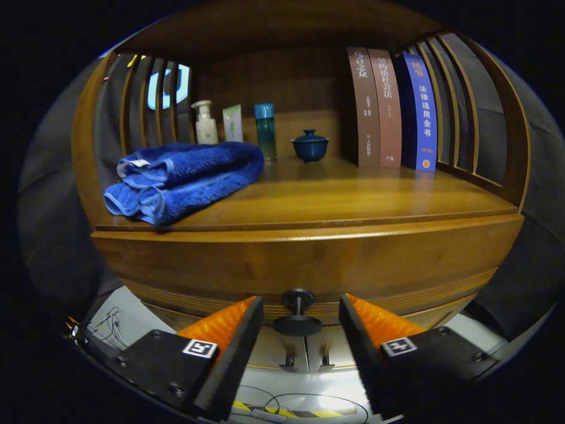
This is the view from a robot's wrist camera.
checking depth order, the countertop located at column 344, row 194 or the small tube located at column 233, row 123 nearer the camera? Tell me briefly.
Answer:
The countertop is the nearer one.
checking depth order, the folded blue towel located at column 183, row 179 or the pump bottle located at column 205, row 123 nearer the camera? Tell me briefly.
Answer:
The folded blue towel is the nearer one.
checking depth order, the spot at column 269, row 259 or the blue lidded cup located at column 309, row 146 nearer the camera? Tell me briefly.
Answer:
The spot at column 269, row 259 is the nearer one.
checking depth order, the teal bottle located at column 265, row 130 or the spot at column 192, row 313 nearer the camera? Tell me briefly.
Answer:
The spot at column 192, row 313 is the nearer one.
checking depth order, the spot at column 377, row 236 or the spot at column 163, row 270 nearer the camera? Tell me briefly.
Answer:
The spot at column 377, row 236 is the nearer one.
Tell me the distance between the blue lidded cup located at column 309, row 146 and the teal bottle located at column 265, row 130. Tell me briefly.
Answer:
Around 0.098m.
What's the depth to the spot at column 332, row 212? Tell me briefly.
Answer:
It's about 0.142m away.
